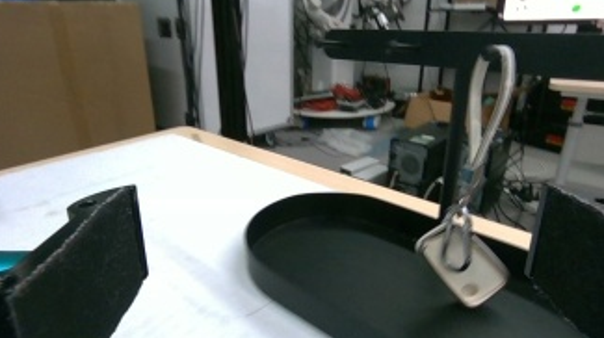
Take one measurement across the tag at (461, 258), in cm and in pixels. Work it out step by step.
Actual span ≈ 5.6 cm
Edges: (440, 233), (491, 294)
Span in the image = √((491 - 440)² + (294 - 233)²) = 80 px
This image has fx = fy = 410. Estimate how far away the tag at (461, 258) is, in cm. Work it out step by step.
Distance = focal length · actual span / span in the image = 410 · 5.6 / 80 = 28.7 cm
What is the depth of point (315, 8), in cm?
282.7
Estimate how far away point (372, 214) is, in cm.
40.7
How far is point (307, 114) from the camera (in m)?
3.000
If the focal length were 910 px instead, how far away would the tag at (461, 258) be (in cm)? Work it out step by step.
Distance = focal length · actual span / span in the image = 910 · 5.6 / 80 = 63.7 cm
